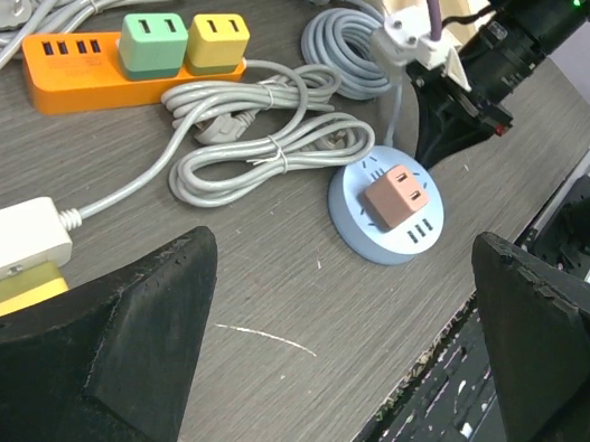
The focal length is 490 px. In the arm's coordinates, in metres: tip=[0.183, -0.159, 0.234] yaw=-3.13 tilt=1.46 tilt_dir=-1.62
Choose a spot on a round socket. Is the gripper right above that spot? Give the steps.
Round socket: pixel (347, 215)
Going straight down, the gripper lands at: (184, 366)
Error right in the picture ≈ 0.106 m
Error up in the picture ≈ 0.125 m
Picture right, in the arm's axes = (cos(yaw), sin(yaw)) = (cos(-3.13), sin(-3.13)) = (-1.000, -0.012)
Picture up, in the arm's axes = (-sin(yaw), cos(yaw)) = (0.012, -1.000)
Move = error right * picture right + error up * picture up = 0.106 * (-1.000, -0.012) + 0.125 * (0.012, -1.000) = (-0.104, -0.126) m
Goal = tip + move = (0.183, -0.159) + (-0.104, -0.126) = (0.079, -0.285) m
Distance to move = sqrt((-0.104)^2 + (-0.126)^2) = 0.163 m
Lined up (within 0.02 m)? 0.163 >= 0.02, so no
